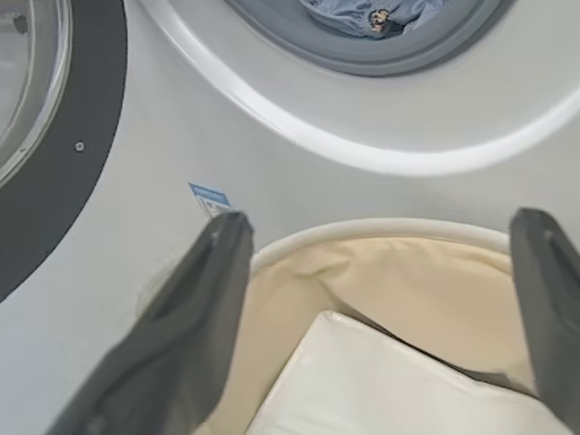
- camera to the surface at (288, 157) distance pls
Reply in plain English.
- 595 mm or so.
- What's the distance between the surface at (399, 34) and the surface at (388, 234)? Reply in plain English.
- Looks like 158 mm.
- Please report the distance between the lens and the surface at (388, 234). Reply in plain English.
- 513 mm, roughly.
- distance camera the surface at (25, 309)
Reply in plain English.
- Somewhere near 926 mm.
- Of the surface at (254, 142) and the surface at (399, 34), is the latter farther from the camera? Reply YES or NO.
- NO
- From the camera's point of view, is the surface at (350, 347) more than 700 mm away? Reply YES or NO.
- NO
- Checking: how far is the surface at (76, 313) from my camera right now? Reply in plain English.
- Roughly 894 mm from the viewpoint.
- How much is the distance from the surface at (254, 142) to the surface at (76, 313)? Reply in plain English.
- approx 408 mm
